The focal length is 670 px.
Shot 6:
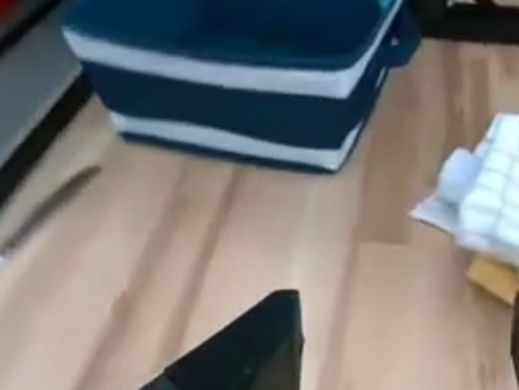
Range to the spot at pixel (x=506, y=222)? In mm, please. Measured from the camera, the spot at pixel (x=506, y=222) is 437 mm away.
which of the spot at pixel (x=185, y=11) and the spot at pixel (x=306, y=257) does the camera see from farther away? Given the spot at pixel (x=185, y=11) and the spot at pixel (x=306, y=257), the farther one from the lens is the spot at pixel (x=185, y=11).
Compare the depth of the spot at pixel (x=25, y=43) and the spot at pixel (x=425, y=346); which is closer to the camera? Of the spot at pixel (x=25, y=43) and the spot at pixel (x=425, y=346), the shallower in depth is the spot at pixel (x=425, y=346).
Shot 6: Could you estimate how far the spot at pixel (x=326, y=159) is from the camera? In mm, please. Relative to the camera, the spot at pixel (x=326, y=159) sits at a depth of 589 mm.
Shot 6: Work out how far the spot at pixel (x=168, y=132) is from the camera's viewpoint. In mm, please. The spot at pixel (x=168, y=132) has a depth from the camera of 626 mm.
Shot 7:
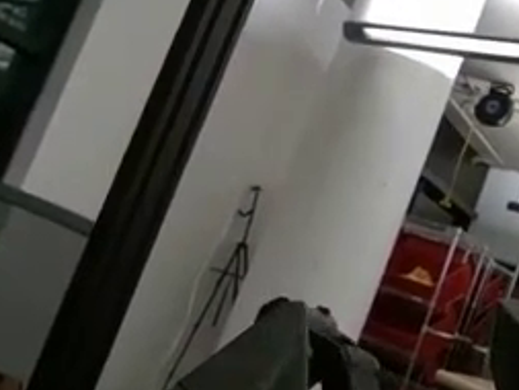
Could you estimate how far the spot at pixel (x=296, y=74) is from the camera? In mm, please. The spot at pixel (x=296, y=74) sits 3780 mm from the camera.
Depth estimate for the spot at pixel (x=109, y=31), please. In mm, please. The camera depth at the spot at pixel (x=109, y=31) is 3144 mm.
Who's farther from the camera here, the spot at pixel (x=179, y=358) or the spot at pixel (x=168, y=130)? Between the spot at pixel (x=179, y=358) and the spot at pixel (x=168, y=130), the one lying at greater depth is the spot at pixel (x=179, y=358).
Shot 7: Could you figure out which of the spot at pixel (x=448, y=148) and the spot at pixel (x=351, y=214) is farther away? Comparing the spot at pixel (x=351, y=214) and the spot at pixel (x=448, y=148), the more distant object is the spot at pixel (x=448, y=148).
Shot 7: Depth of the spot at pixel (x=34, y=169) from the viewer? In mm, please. Seen from the camera, the spot at pixel (x=34, y=169) lies at a depth of 3008 mm.
